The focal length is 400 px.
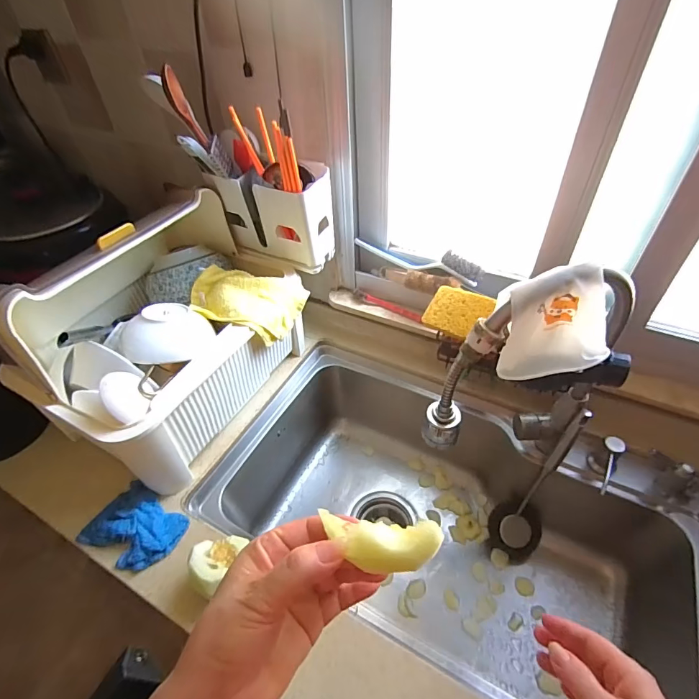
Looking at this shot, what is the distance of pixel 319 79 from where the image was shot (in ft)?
1.969

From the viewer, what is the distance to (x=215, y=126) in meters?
0.701

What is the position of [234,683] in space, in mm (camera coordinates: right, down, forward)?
(-62, 179, 215)

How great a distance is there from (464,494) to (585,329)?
54.8 centimetres

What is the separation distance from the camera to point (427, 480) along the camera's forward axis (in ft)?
2.925

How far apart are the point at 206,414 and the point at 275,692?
44.5 centimetres

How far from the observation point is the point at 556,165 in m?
0.581

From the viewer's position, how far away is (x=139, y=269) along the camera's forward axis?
742 millimetres

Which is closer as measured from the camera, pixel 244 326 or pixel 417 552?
pixel 417 552

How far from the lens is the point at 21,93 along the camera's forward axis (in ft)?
2.684

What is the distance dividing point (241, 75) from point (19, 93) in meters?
0.528

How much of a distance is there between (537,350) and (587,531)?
21.21 inches

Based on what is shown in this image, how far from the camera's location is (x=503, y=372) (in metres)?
0.466

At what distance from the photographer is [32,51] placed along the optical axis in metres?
0.803

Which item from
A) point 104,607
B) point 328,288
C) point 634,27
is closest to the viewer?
point 634,27

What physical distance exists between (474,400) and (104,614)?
1.511m

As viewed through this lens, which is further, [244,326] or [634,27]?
[244,326]

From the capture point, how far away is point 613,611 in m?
0.689

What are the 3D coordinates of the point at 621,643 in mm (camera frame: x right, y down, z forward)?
(438, 473, 648)

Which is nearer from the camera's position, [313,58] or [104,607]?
[313,58]

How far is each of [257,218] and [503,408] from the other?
0.572 meters

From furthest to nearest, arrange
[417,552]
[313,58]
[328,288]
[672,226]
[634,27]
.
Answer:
1. [328,288]
2. [313,58]
3. [672,226]
4. [634,27]
5. [417,552]

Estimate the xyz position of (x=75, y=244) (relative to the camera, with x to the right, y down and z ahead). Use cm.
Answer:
(-49.6, -19.1, 72.9)
